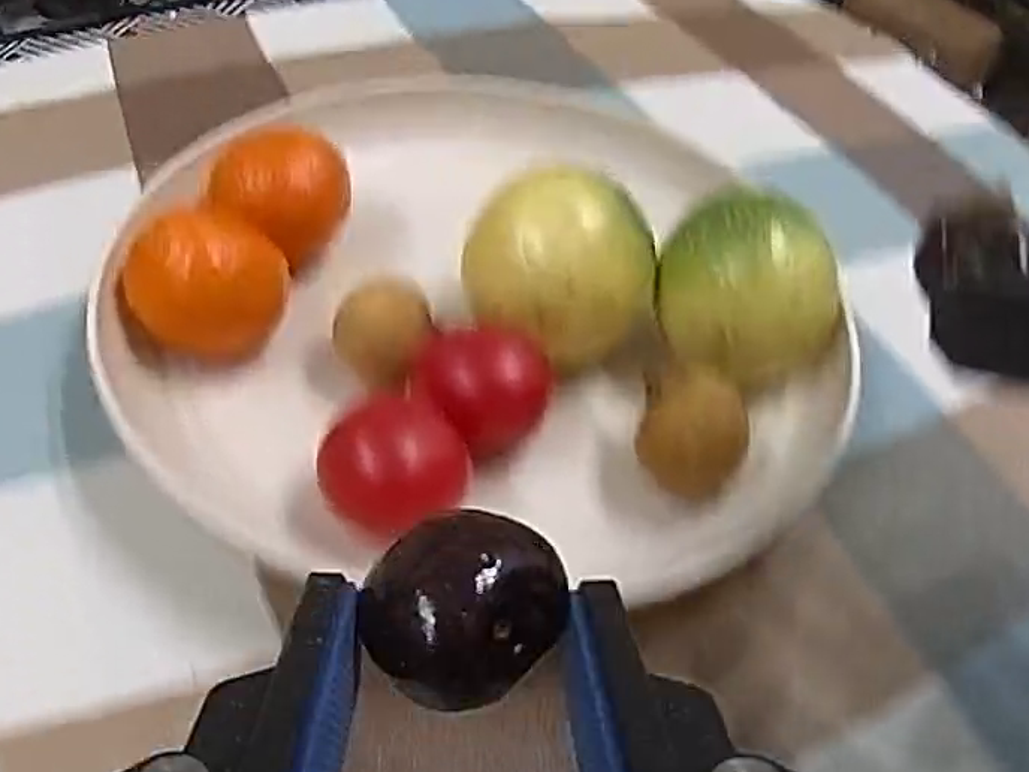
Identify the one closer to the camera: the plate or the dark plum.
The dark plum

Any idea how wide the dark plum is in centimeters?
~2.9 cm

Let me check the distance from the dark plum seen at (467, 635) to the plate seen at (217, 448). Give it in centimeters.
~13.6 cm

